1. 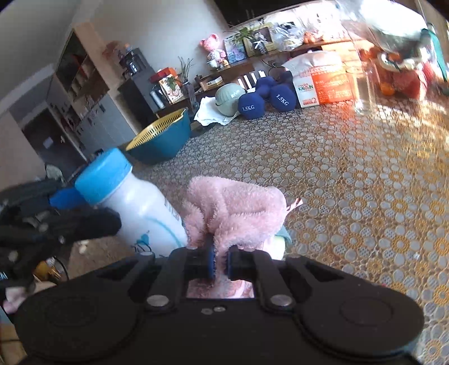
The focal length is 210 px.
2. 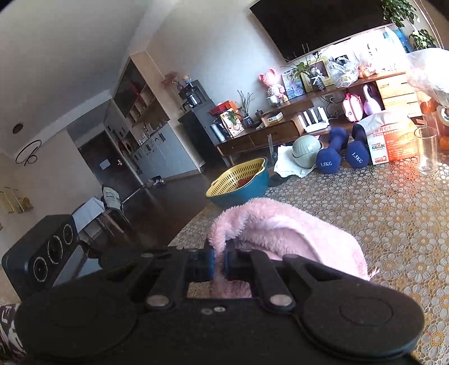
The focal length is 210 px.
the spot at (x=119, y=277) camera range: 6.9 centimetres
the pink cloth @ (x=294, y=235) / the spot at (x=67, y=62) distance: 311.7 centimetres
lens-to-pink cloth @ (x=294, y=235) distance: 12.3 centimetres
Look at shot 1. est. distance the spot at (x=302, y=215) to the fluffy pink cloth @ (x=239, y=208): 10.8 centimetres
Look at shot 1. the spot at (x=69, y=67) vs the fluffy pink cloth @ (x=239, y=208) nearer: The fluffy pink cloth @ (x=239, y=208)
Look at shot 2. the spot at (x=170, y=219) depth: 237.5 centimetres
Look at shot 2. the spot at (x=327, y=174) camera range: 45.5 centimetres
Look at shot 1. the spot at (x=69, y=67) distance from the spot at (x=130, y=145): 368.3 centimetres
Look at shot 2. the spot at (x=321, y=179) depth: 45.1 centimetres
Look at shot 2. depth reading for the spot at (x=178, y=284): 6.5 centimetres
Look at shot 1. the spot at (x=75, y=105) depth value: 321.0 centimetres
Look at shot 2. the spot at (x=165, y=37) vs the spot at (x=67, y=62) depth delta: 47.6 centimetres
